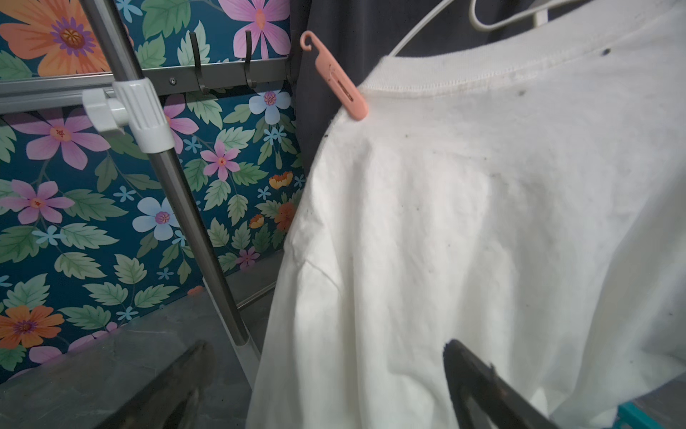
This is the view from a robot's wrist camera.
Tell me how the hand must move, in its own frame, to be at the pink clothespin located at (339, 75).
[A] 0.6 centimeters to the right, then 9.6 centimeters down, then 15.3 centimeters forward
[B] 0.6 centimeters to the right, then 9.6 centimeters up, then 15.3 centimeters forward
B
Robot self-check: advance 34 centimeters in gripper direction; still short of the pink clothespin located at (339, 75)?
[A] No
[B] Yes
A
